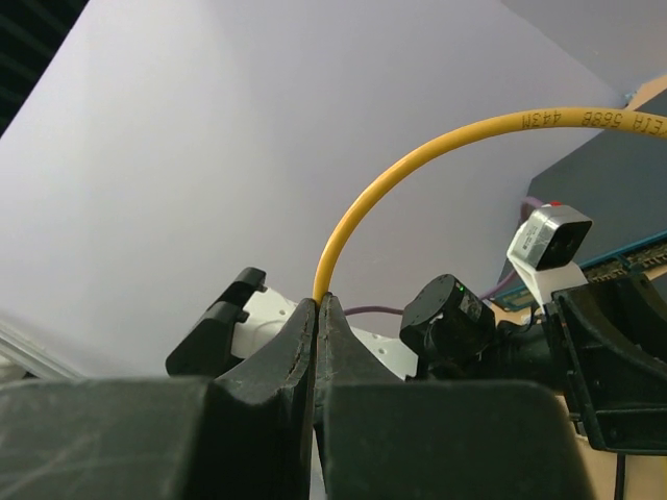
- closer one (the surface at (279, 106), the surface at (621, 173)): the surface at (621, 173)
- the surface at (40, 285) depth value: 77 cm
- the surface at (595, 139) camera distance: 66 cm
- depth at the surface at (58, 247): 77 cm
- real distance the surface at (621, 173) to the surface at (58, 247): 93 cm
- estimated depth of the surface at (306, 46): 75 cm
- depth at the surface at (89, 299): 78 cm
